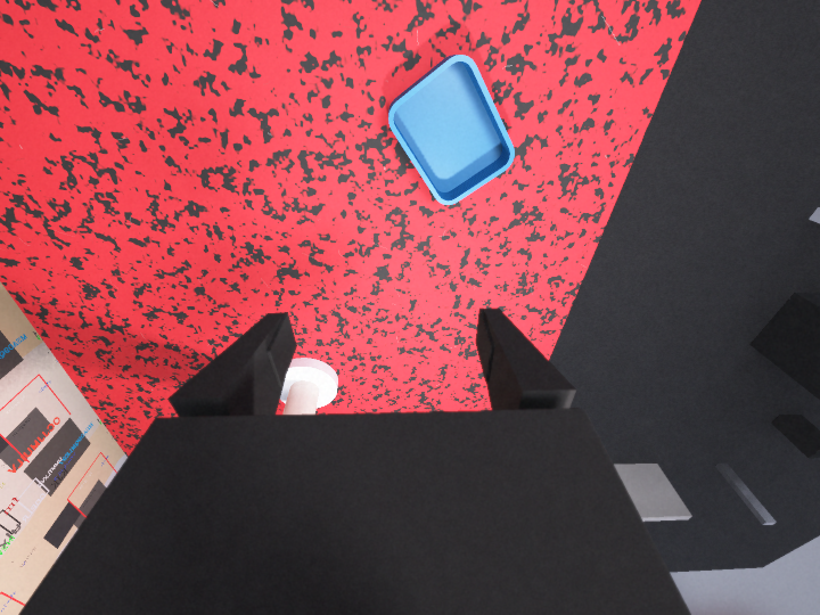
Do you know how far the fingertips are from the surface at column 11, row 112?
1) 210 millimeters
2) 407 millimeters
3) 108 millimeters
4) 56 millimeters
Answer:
2
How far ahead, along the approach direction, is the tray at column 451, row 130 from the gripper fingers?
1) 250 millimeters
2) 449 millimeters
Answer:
1
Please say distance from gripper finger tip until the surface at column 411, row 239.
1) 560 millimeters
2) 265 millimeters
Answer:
2
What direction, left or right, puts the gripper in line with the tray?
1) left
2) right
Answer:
2
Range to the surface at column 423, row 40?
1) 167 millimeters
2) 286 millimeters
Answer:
2
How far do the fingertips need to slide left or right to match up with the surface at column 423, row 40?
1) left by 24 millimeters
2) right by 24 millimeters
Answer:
2
